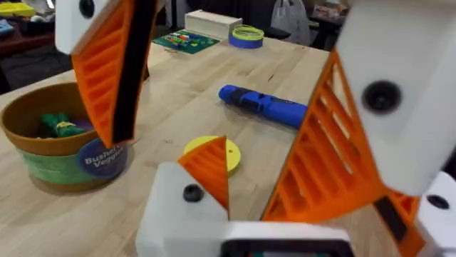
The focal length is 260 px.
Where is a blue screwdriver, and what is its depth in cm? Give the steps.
Location: (282, 111)
Edge pixels: (258, 114), (265, 94)
Size in pixels = √((265 - 258)² + (114 - 94)²) = 21 px
True size ≈ 4.1 cm
Depth = focal length · true size / size in pixels = 260 · 4.1 / 21 = 50.8 cm
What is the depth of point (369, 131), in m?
0.10
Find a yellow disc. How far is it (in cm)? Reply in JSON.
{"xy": [233, 152], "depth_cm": 40.5}
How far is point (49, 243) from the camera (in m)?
0.28
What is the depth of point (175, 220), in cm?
10.6
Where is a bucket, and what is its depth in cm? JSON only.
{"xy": [72, 164], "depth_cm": 29.6}
